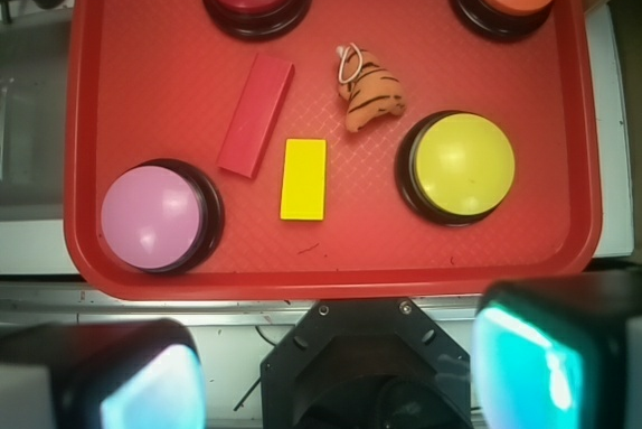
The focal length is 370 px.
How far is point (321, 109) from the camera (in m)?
0.282
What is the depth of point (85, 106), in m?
0.269
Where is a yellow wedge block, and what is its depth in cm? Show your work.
Position in the image: (303, 179)
Edge pixels: (283, 178), (325, 181)
Apparent size = √((325 − 283)² + (181 − 178)²) = 42 px
True size ≈ 3.0 cm
Distance = focal length × true size / apparent size = 370 × 3.0 / 42 = 26.4 cm
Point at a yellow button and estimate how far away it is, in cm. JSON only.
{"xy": [459, 164], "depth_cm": 24.6}
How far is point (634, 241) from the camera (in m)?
0.296
